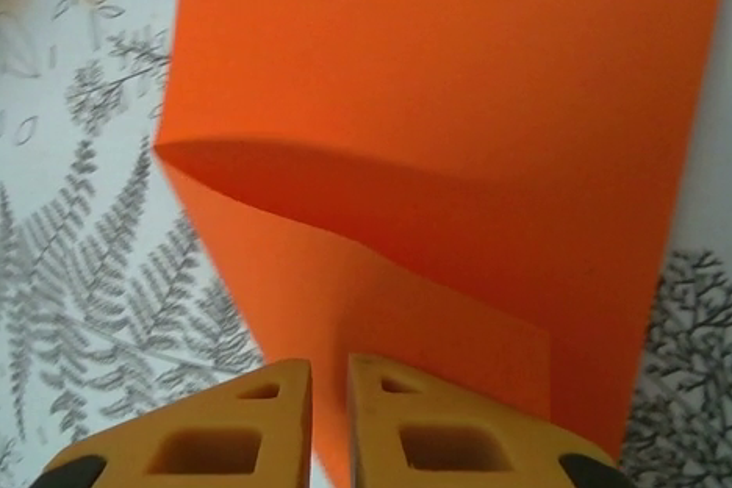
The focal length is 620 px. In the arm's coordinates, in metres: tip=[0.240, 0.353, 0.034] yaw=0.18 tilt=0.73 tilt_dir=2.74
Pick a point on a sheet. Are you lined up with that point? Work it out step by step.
Sheet: pixel (451, 27)
Spot straight below the gripper: (370, 365)
Error right in the picture ≈ 0.011 m
Error up in the picture ≈ 0.055 m
Picture right, in the arm's axes = (cos(yaw), sin(yaw)) = (cos(0.18), sin(0.18)) = (0.984, 0.179)
Picture up, in the arm's axes = (-sin(yaw), cos(yaw)) = (-0.179, 0.984)
Move = error right * picture right + error up * picture up = 0.011 * (0.984, 0.179) + 0.055 * (-0.179, 0.984) = (0.001, 0.056) m
Target = tip + move = (0.240, 0.353) + (0.001, 0.056) = (0.241, 0.409) m
Distance to move = sqrt(0.001^2 + 0.056^2) = 0.056 m
Lined up (within 0.02 m)? 0.056 >= 0.02, so no
